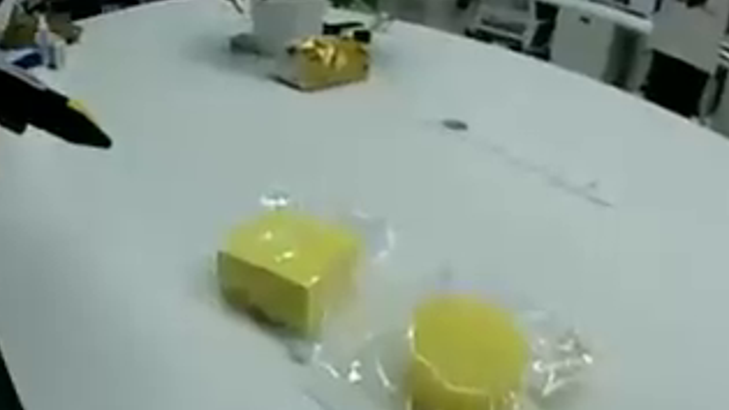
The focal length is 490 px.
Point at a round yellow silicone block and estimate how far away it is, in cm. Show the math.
Location: (466, 367)
Endpoints: (410, 362), (526, 362)
Size in pixels = 526 - 410 = 116 px
Actual size ≈ 6.9 cm
Distance = focal length · actual size / size in pixels = 490 · 6.9 / 116 = 29.1 cm
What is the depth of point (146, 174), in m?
0.50
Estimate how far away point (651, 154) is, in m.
0.66
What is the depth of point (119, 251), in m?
0.39
